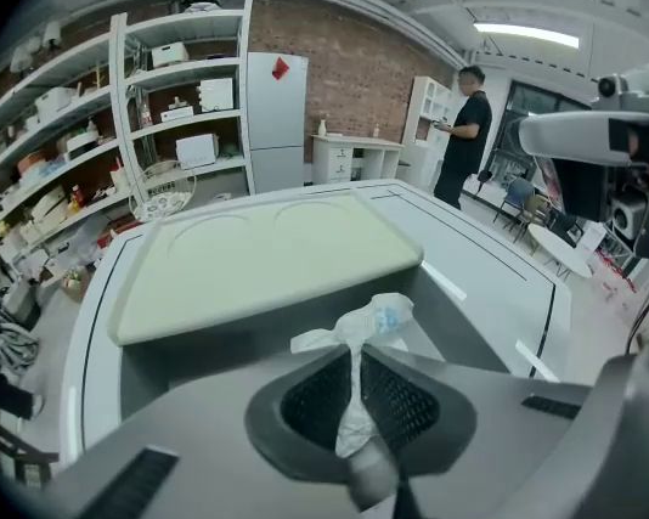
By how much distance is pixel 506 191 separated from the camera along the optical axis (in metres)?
2.249

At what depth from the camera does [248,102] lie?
3.969 feet

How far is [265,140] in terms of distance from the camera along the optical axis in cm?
147.9

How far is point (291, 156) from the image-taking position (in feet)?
5.496

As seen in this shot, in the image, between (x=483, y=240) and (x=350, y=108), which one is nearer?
(x=483, y=240)

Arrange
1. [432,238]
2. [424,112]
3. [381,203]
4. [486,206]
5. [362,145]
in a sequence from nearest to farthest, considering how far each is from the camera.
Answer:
[432,238], [381,203], [362,145], [424,112], [486,206]

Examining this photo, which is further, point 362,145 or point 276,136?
point 362,145

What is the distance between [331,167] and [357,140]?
1.778 ft

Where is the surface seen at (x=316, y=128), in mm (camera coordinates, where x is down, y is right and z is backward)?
(-1733, -152, -2132)

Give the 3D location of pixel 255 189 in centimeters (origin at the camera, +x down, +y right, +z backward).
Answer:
(-69.0, -69.2, -173.3)

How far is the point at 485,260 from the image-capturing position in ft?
0.836

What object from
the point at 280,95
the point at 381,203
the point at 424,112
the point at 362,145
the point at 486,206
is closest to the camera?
the point at 381,203

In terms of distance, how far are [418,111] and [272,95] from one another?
2368 mm

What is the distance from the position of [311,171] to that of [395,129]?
166.7 cm

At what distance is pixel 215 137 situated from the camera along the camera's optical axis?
55.65 inches

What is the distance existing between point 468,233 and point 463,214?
0.116 m

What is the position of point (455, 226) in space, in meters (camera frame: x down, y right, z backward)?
(-0.074, 0.288, -0.340)

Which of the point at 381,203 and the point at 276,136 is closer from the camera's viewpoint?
the point at 381,203

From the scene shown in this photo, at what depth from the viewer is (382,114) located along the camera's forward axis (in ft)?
7.550

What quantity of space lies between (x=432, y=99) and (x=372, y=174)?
5.808 ft

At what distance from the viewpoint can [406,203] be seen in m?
0.414

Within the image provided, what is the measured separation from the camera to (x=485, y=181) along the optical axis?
2.502 m

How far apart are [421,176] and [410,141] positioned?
646 mm
